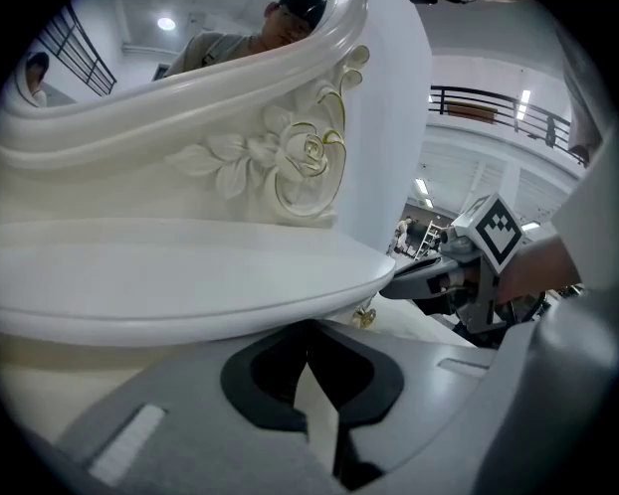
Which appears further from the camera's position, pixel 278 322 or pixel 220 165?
pixel 220 165

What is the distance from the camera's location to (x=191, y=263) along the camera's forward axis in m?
0.085

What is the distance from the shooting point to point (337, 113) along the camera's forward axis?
16.9 centimetres

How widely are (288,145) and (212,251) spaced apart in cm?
13.3

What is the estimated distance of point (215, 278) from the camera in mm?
82

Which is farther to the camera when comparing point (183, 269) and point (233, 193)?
point (233, 193)

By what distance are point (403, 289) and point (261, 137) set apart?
239 millimetres

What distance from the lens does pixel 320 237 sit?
0.198 meters

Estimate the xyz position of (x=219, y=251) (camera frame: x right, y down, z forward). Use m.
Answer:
(-0.069, 0.003, 0.104)

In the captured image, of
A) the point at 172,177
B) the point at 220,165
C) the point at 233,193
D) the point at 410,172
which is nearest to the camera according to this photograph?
the point at 172,177

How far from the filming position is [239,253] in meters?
0.110

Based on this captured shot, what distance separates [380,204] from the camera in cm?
41.6

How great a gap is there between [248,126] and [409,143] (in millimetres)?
575

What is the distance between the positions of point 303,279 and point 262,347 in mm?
48

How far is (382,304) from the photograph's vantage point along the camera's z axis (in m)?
0.260

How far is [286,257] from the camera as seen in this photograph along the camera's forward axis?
123mm

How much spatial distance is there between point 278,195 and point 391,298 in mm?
193

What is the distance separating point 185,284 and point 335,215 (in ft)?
0.790

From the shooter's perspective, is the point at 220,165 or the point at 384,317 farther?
the point at 384,317

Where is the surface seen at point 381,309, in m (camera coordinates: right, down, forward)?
(0.131, 0.113, 0.246)

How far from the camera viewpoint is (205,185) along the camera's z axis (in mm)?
120

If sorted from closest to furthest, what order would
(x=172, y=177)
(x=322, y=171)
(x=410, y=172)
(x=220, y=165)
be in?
(x=172, y=177), (x=220, y=165), (x=322, y=171), (x=410, y=172)

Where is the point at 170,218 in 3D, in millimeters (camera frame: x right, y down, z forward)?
(-131, -28, 109)
